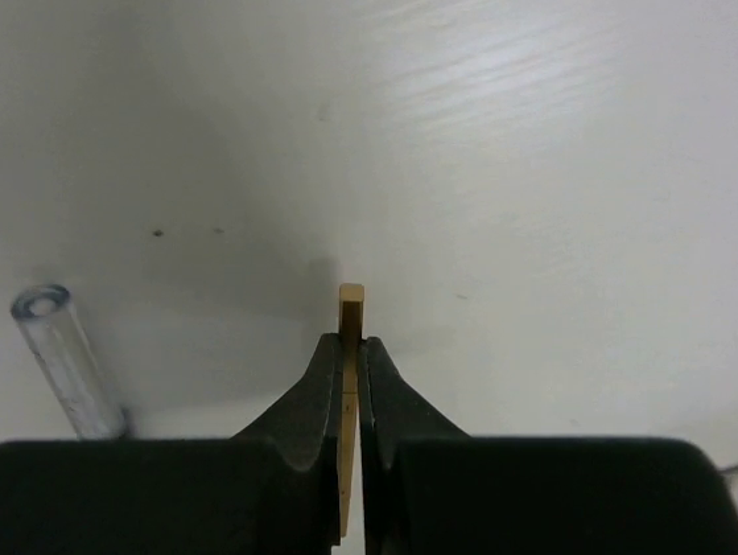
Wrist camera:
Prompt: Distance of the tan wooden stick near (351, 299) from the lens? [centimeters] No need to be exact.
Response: 13 cm

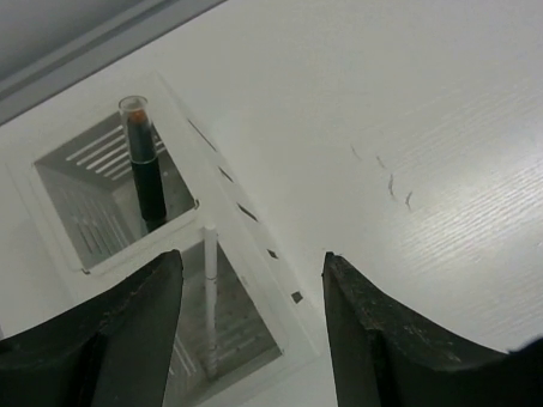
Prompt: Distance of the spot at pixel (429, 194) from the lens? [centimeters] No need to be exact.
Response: 37 cm

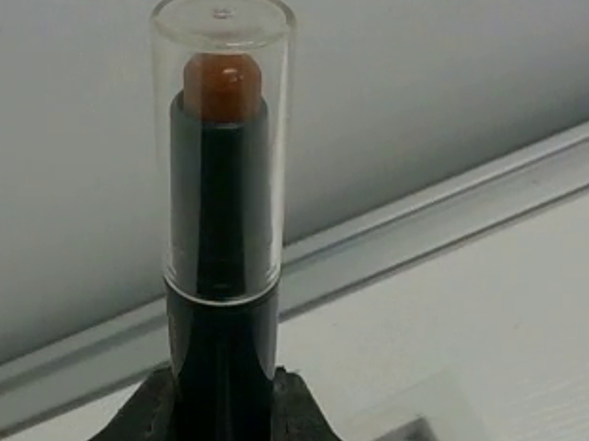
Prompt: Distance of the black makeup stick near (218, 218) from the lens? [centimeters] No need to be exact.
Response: 10 cm

